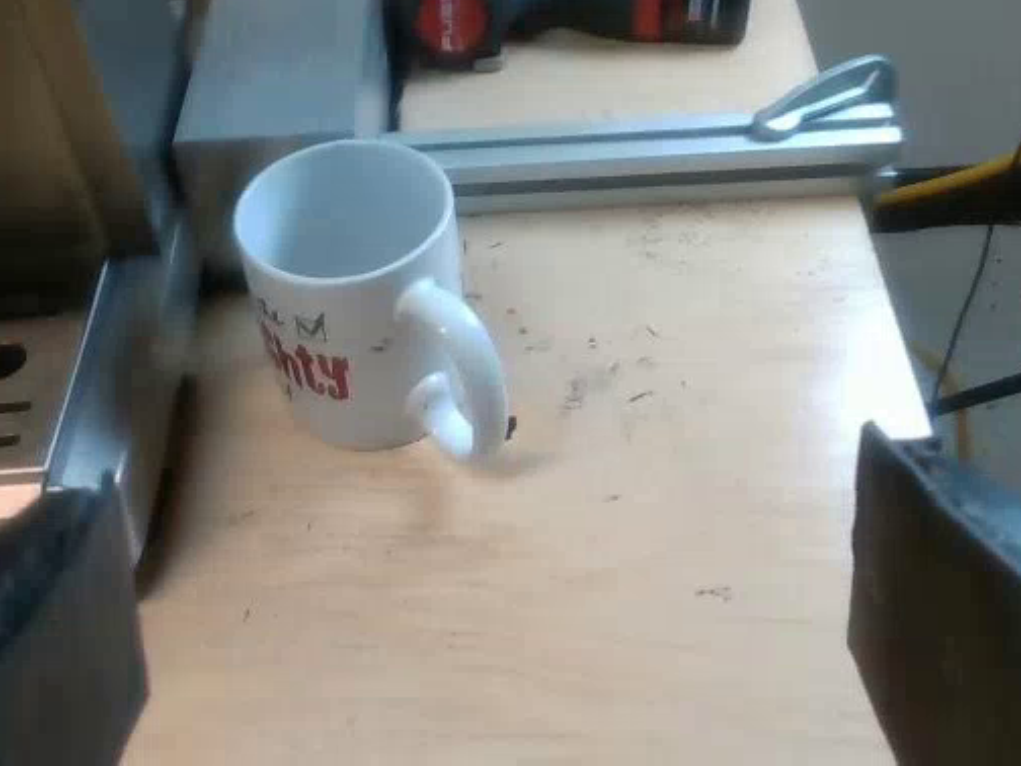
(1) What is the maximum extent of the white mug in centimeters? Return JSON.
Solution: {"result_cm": 12.0}
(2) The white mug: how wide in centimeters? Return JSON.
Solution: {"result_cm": 7.6}
